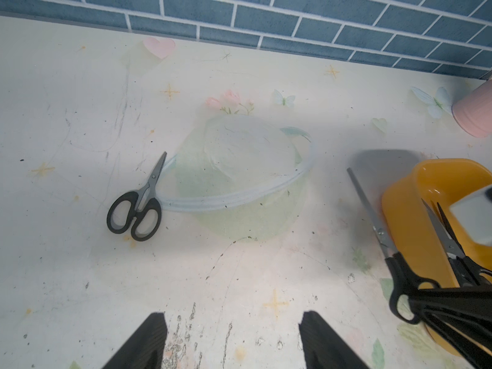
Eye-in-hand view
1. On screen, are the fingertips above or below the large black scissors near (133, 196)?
Below
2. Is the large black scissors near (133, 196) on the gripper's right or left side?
Left
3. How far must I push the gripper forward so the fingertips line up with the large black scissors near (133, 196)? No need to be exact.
6 in
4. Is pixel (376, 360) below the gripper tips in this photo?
Yes
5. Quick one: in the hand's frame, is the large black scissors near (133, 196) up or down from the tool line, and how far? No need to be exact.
Down 1 in
